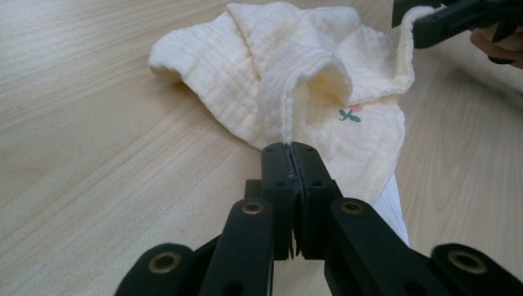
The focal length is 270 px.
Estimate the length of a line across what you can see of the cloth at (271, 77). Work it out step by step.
Real span ≈ 15.3 cm
Edges: (150, 52), (396, 104)
Span in the image = sqrt((396 - 150)^2 + (104 - 52)^2) = 251 px
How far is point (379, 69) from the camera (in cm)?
18.6
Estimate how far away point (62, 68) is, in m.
0.145
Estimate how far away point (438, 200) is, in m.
0.179
